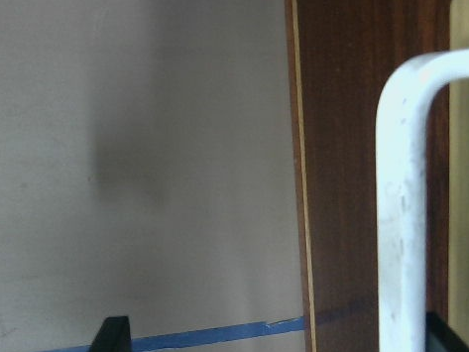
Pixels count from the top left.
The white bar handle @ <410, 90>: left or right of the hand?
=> Pretty sure it's right.
